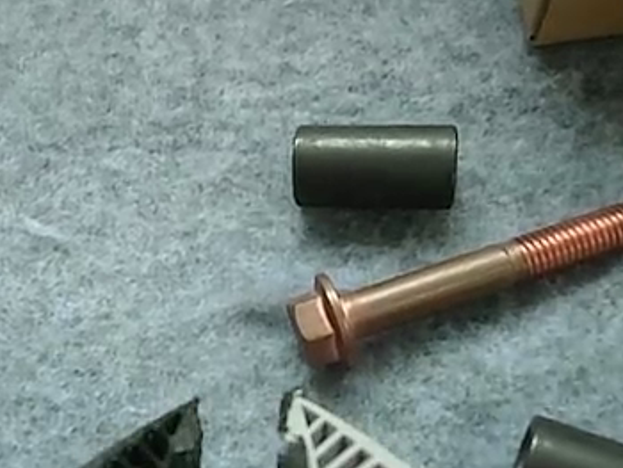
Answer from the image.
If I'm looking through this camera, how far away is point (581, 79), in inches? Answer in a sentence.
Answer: The picture puts point (581, 79) at a depth of 8 in.
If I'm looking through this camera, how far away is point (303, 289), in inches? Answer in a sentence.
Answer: The picture puts point (303, 289) at a depth of 7 in.
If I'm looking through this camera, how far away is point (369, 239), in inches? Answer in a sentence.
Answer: The picture puts point (369, 239) at a depth of 7 in.
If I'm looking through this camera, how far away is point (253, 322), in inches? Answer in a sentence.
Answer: The picture puts point (253, 322) at a depth of 7 in.
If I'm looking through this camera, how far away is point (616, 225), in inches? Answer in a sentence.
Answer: The picture puts point (616, 225) at a depth of 7 in.
